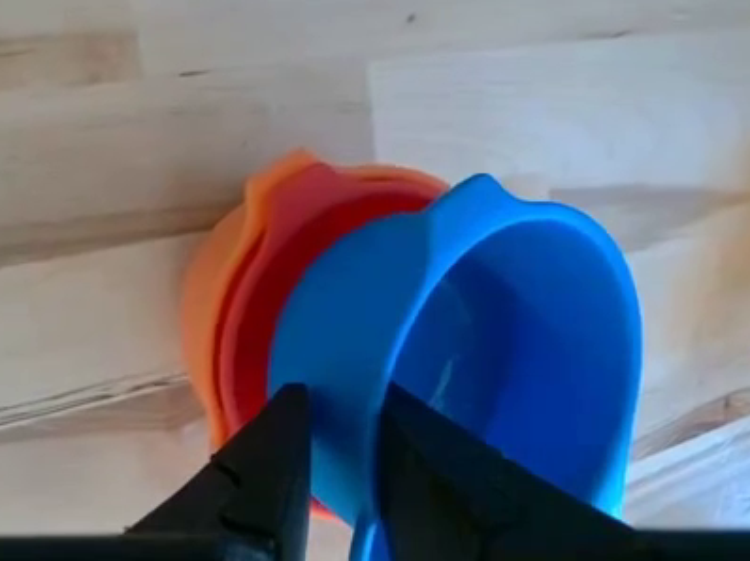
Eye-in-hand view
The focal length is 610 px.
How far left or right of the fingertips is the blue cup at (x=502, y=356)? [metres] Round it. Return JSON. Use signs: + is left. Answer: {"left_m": -0.04}
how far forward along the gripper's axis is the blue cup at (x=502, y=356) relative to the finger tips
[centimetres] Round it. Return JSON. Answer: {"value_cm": 4}
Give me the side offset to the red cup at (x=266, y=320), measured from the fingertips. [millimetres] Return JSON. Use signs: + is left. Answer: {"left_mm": 15}
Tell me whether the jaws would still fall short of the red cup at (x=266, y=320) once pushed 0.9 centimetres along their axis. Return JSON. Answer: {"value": true}
